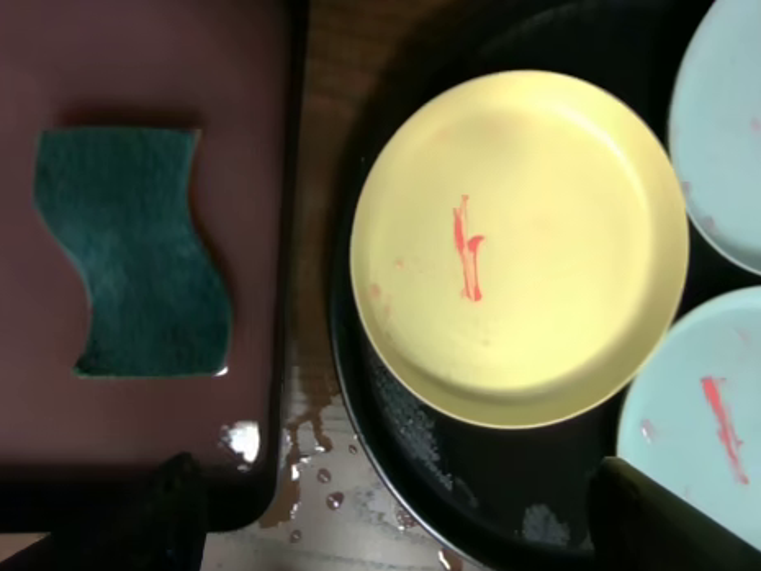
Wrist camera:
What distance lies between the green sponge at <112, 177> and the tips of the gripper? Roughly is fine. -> About 20 centimetres
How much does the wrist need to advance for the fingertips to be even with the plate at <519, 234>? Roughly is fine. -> About 21 centimetres
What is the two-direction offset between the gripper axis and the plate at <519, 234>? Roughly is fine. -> Right by 7 centimetres; down by 3 centimetres
